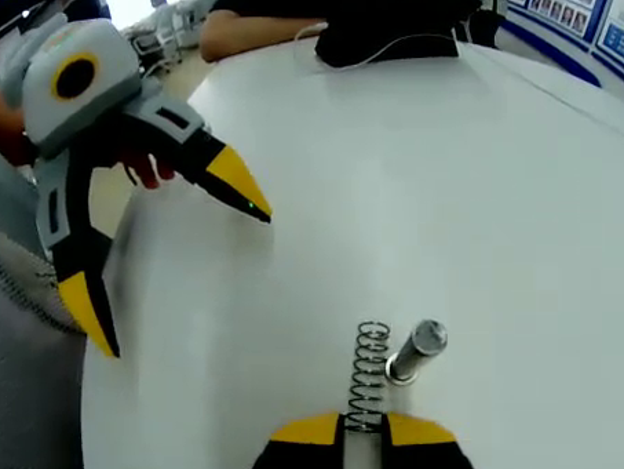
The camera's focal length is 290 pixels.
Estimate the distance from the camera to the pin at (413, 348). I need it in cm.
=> 8 cm
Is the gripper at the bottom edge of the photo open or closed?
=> Slightly open
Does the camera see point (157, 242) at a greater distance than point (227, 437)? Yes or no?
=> Yes
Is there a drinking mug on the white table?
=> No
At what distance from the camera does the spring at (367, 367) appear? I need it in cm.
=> 13 cm
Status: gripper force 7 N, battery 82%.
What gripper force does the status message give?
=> 7 N
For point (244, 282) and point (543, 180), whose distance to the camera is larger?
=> Point (543, 180)
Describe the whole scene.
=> A white table holds a metal coil spring and a shiny metal cylindrical part with a wider base, close to the yellow and black jaws at the bottom. Another gripper with yellow and black tips is held over the left side of the table. A person's arm rests at the far edge beside something black with a pale cable, and there are blue and white posters on the wall.
